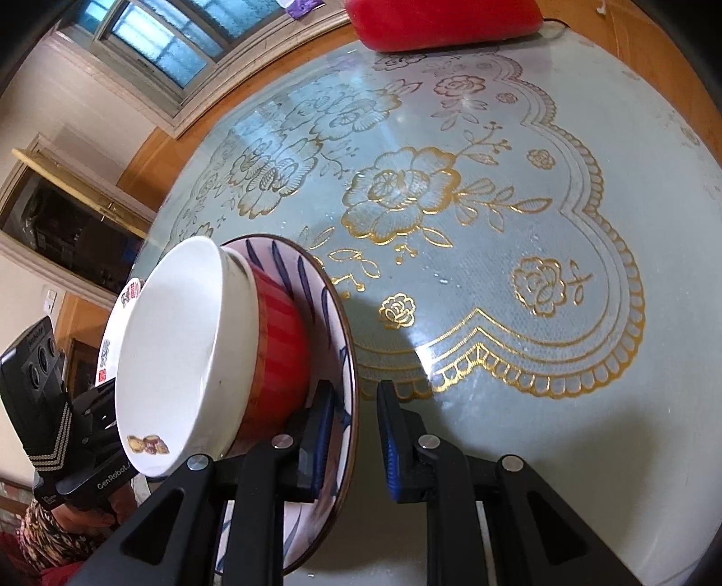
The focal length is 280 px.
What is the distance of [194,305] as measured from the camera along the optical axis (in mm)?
128

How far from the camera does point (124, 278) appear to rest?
2.484m

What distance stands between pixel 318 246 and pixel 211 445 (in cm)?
13.8

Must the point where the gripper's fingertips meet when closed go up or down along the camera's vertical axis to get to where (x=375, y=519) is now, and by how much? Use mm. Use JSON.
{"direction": "down", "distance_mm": 60}

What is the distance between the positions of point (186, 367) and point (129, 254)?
3327 millimetres

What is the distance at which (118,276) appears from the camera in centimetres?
242.0

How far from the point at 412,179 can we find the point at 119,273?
3.636 m

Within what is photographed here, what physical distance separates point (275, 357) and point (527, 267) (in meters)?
0.116

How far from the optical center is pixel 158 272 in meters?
0.116

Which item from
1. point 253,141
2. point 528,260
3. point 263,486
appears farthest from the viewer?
point 253,141

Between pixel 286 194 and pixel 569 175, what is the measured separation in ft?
0.716

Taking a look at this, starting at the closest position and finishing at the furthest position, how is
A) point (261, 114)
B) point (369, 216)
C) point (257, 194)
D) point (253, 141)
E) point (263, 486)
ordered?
point (263, 486)
point (369, 216)
point (257, 194)
point (253, 141)
point (261, 114)

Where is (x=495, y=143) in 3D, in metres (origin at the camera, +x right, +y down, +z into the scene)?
(0.093, -0.114, 0.141)

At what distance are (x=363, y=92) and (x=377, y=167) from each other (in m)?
0.166

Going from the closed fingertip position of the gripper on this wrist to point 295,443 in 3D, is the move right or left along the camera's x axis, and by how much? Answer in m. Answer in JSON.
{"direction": "left", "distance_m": 0.018}

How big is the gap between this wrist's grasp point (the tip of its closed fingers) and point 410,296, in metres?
0.053

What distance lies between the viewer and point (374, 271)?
0.151 meters

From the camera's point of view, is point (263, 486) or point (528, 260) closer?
point (263, 486)

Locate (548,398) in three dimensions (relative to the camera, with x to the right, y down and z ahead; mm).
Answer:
(80, 35, 91)

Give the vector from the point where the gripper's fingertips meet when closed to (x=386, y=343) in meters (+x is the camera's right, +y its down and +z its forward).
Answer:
(0.014, -0.023, 0.005)

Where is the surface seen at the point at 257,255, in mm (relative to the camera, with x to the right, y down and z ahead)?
(-48, -29, 129)

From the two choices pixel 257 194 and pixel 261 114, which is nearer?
pixel 257 194

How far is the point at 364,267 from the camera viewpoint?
6.11 inches

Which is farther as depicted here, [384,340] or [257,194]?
[257,194]

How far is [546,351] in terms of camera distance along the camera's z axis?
0.097 metres

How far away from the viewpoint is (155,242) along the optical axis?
41.1 centimetres

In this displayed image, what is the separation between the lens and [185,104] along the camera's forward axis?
1.010m
